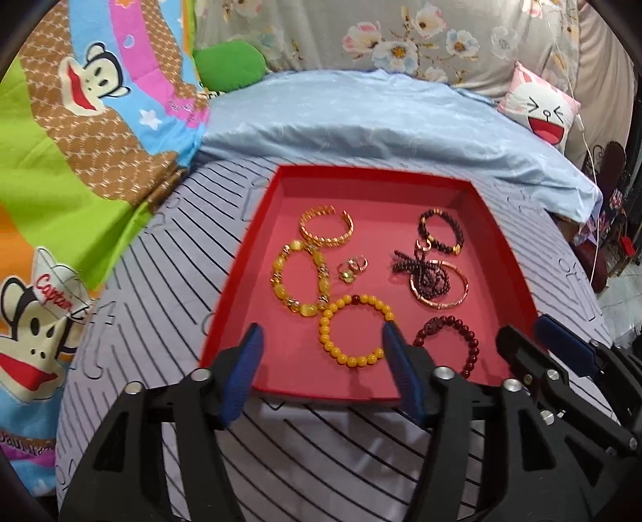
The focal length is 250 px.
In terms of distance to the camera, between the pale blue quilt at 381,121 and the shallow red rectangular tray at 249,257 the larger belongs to the pale blue quilt.
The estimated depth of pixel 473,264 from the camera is two hundred thirty-one millimetres.
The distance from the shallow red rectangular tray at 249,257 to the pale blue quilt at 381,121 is four hundred sixteen millimetres.
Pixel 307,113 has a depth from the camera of four hundred seventy-six millimetres.
